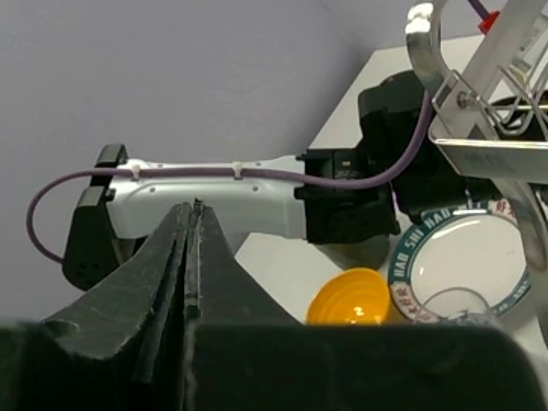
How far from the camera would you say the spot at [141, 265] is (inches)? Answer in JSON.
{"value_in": 4.1}
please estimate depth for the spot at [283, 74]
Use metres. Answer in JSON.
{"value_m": 1.184}
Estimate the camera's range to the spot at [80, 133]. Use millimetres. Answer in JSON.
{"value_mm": 957}
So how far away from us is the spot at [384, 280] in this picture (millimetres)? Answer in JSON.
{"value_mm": 778}
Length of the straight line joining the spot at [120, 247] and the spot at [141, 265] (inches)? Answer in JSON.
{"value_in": 17.9}
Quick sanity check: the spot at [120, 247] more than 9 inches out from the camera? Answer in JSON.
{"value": true}
